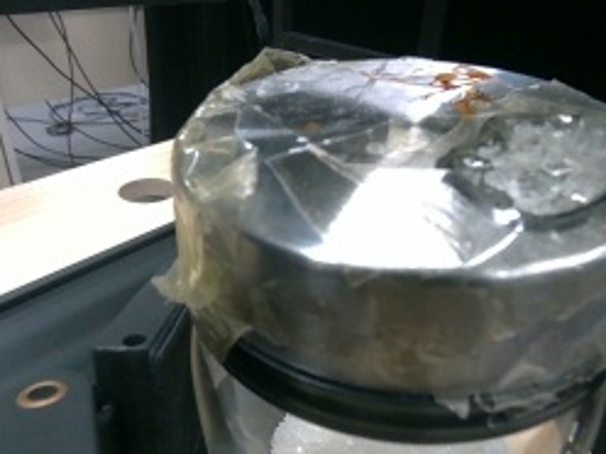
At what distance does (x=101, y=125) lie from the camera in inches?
79.71

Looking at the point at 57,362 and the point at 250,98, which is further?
the point at 57,362

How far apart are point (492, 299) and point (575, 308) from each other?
0.039ft

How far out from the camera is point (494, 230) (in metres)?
0.059

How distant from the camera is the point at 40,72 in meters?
1.580

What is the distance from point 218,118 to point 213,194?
0.072 feet

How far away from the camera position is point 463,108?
0.084m

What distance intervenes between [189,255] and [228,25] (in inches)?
60.59

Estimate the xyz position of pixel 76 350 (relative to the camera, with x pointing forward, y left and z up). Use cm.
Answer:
(30.1, 12.6, -6.9)

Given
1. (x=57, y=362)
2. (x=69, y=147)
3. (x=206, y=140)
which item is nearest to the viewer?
(x=206, y=140)

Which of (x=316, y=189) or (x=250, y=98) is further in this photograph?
(x=250, y=98)

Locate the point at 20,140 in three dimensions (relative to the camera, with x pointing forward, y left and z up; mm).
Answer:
(2000, 1023, 314)

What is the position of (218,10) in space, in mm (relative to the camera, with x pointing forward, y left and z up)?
(1467, 225, 582)

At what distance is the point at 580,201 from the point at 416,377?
29 mm

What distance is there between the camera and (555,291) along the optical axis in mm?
57

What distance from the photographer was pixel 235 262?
0.212 feet

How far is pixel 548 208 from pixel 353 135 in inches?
1.15

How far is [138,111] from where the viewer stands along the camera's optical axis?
1.910m

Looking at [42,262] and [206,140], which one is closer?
[206,140]

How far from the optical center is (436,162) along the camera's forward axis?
0.232 ft

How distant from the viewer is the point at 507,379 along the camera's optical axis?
62mm

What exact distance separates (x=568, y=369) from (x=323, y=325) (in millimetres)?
32

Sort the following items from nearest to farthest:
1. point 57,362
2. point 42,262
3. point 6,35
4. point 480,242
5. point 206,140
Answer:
point 480,242
point 206,140
point 57,362
point 42,262
point 6,35
